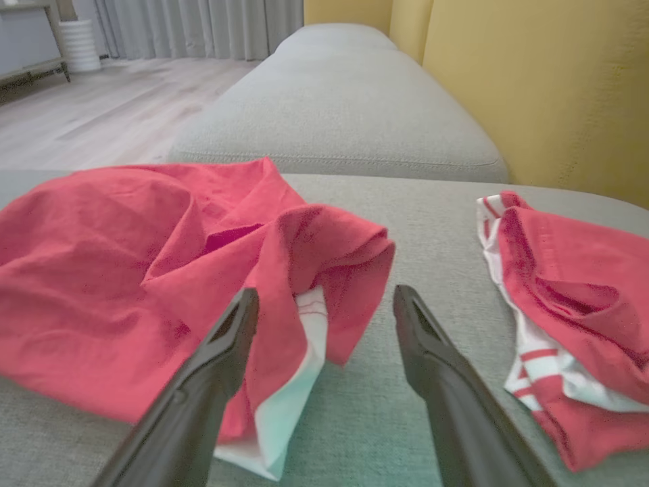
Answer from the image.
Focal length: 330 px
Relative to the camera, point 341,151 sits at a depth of 49.9cm.
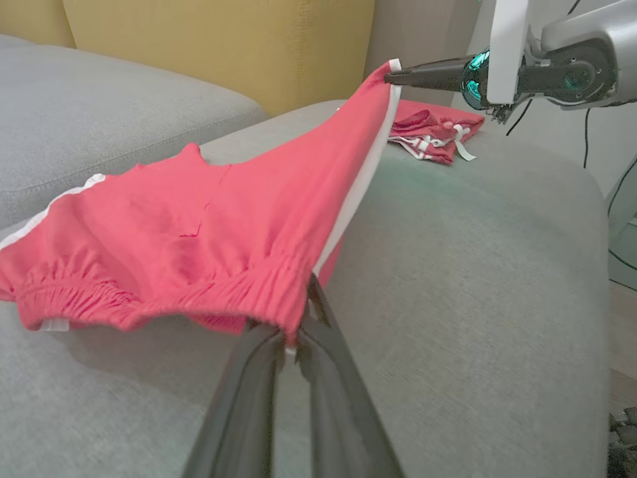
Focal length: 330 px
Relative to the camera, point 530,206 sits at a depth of 37.7cm.
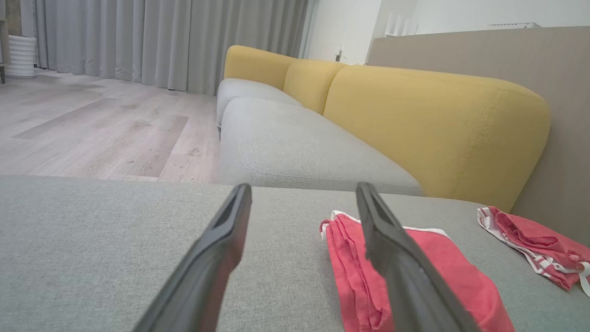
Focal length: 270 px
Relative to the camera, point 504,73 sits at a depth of 92.5cm.
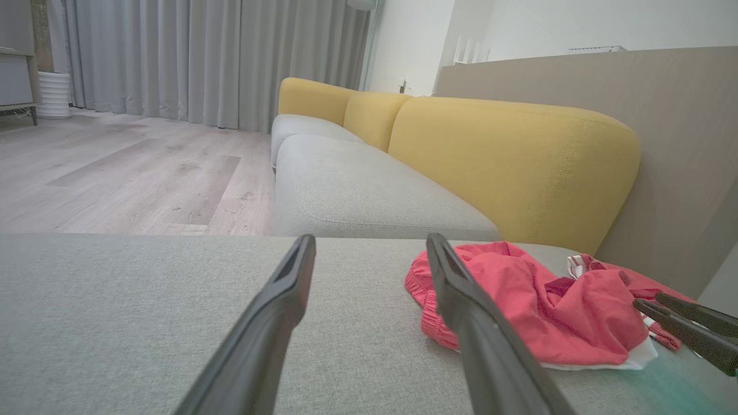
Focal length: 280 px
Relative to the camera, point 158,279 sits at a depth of 26.2cm.
